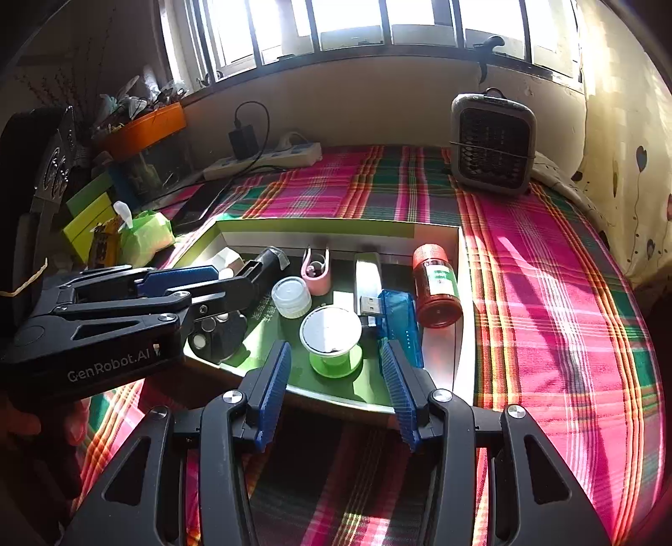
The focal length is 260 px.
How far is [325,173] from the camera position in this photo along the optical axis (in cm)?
38.6

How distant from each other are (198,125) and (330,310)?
651mm

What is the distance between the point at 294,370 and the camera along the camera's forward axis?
157 millimetres

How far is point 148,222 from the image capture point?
265 mm

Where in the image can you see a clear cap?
(291, 295)

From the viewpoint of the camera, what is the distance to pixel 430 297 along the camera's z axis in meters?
0.146

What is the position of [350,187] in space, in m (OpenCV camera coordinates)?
(0.022, -0.129, 0.335)

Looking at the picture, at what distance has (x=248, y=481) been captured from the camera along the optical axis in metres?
0.109

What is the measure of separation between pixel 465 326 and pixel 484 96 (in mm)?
290

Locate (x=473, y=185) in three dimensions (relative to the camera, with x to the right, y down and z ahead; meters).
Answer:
(0.188, -0.130, 0.296)

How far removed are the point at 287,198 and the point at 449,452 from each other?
338 millimetres

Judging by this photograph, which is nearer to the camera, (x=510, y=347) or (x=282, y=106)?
(x=510, y=347)

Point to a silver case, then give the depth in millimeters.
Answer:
(367,280), 189 millimeters

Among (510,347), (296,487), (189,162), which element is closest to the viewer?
(296,487)

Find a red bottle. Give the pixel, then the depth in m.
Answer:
(437, 288), 0.148 m

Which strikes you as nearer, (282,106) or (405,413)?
(405,413)

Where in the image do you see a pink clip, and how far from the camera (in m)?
(316, 274), 0.205 m

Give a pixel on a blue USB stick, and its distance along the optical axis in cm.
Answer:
[396, 319], 14.9 cm

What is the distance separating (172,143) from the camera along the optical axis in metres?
0.498

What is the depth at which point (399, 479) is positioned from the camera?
102mm

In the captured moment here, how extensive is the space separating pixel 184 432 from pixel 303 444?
8.2cm

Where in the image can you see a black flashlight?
[255,274]

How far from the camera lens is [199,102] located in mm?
466
